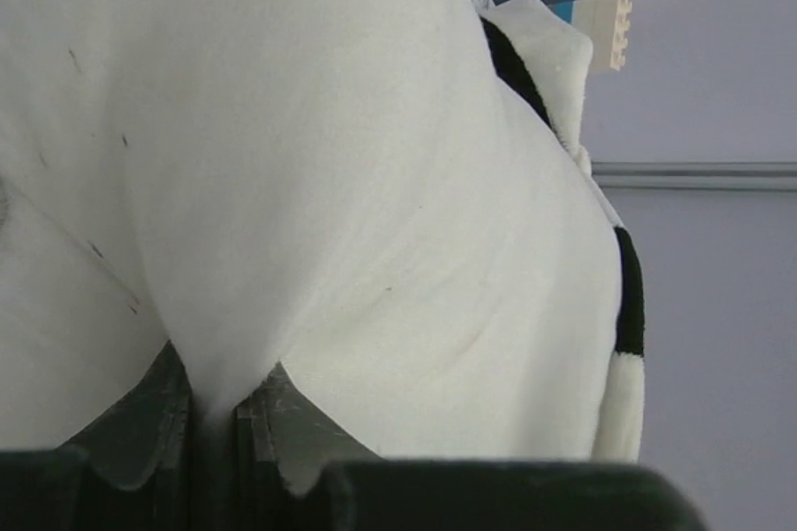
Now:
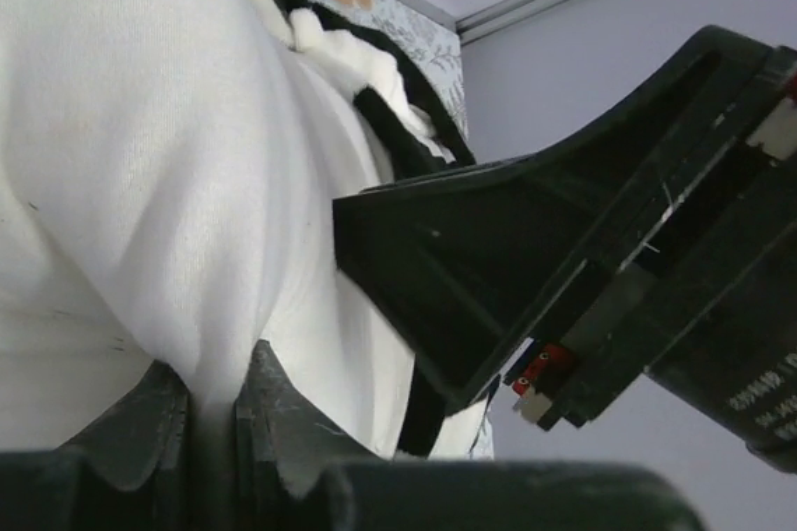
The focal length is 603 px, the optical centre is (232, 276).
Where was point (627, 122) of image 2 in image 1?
moved
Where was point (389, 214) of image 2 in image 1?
moved
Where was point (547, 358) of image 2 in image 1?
moved
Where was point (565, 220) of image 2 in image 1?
moved
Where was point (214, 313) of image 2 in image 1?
moved
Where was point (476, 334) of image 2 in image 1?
moved
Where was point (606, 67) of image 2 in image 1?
[694, 266]
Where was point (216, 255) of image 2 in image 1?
moved
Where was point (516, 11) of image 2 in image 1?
[625, 178]
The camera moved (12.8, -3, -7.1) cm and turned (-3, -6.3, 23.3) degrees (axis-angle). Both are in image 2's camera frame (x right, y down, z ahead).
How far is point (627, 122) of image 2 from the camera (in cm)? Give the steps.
In image 1: it moved, so can't triangulate
Depth by eye: about 12.7 cm
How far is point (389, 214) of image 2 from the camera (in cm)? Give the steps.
In image 1: it moved, so can't triangulate
Depth by eye: about 17.6 cm
